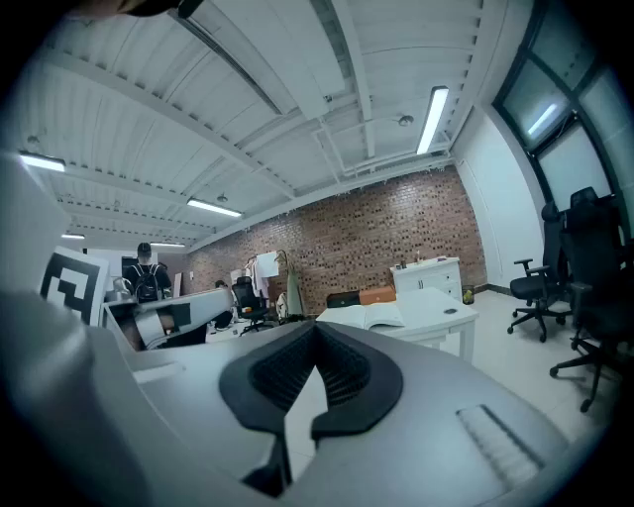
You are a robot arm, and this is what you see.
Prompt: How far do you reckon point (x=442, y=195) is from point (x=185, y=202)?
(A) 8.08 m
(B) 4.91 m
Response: (B) 4.91 m

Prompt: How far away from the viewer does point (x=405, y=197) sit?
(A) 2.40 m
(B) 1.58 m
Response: (A) 2.40 m

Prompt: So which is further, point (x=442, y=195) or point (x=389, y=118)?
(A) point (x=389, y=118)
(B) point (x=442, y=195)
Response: (B) point (x=442, y=195)

